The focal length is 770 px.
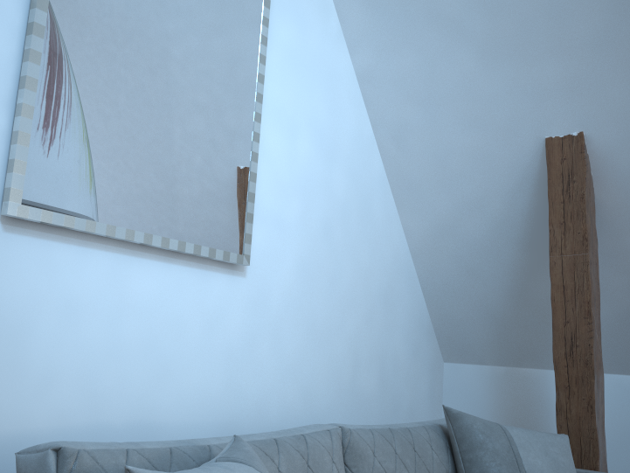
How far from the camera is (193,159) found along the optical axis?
2437 millimetres

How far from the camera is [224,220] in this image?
256 cm

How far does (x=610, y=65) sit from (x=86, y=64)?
1895 mm

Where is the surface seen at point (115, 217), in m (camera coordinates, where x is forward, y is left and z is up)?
(2.16, 0.56, 0.05)

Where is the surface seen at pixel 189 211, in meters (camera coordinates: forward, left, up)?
(2.41, 0.39, 0.08)

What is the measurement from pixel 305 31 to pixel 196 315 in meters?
1.26

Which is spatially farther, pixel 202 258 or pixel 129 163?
pixel 202 258

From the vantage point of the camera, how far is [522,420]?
380 centimetres

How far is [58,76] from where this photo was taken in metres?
2.00

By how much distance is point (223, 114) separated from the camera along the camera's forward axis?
101 inches

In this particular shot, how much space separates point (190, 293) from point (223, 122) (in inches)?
22.7

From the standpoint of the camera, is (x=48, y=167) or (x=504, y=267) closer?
(x=48, y=167)

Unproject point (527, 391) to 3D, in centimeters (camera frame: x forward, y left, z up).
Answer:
(381, -102, -75)

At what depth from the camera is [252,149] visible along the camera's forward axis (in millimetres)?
2691

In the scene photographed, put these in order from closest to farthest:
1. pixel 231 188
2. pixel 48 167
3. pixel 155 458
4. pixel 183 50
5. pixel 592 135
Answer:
pixel 155 458 → pixel 48 167 → pixel 183 50 → pixel 231 188 → pixel 592 135

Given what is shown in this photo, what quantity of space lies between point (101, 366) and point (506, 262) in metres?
2.04

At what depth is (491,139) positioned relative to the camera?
3254mm

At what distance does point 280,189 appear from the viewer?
9.47 ft

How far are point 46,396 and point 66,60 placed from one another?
0.88 metres

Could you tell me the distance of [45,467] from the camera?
4.29 ft

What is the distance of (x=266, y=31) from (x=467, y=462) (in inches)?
63.6

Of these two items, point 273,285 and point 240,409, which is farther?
point 273,285

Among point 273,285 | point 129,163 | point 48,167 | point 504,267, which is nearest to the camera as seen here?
point 48,167
